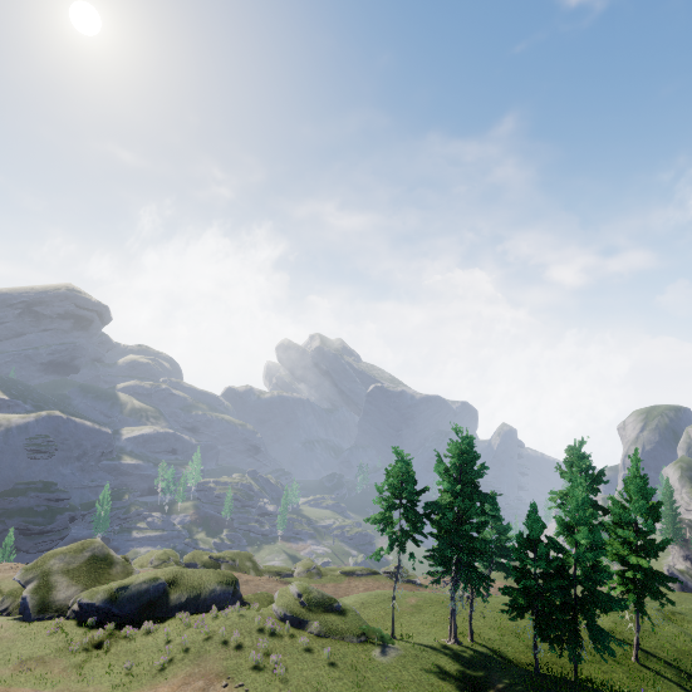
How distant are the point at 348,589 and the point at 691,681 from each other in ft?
133

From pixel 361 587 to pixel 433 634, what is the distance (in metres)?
34.4

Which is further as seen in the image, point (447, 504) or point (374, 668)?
point (447, 504)

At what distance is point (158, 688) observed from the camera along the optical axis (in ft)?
70.4

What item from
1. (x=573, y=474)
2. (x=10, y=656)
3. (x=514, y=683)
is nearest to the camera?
(x=514, y=683)

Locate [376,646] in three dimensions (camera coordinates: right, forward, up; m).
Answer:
(1.78, 24.74, -18.51)

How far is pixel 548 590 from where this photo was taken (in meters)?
22.7

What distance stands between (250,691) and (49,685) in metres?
12.0

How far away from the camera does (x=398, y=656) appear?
947 inches

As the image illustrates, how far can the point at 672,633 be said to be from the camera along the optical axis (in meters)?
30.3

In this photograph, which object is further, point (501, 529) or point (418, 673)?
point (501, 529)

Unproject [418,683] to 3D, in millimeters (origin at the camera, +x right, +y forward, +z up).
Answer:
(3850, 21830, -18274)

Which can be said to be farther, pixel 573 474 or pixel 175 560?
pixel 175 560

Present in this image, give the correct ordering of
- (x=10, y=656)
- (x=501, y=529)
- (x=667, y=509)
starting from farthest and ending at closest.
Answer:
(x=667, y=509) → (x=501, y=529) → (x=10, y=656)

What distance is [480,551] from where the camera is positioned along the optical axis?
2757 cm

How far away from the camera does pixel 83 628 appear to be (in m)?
28.3

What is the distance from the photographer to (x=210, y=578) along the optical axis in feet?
101

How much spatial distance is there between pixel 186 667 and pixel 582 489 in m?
25.0

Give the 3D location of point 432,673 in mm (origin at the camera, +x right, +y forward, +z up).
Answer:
(4790, 22806, -18507)

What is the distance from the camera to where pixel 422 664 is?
924 inches

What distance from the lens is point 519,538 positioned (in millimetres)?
23659

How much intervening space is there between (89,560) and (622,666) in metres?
41.5

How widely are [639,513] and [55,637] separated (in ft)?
132
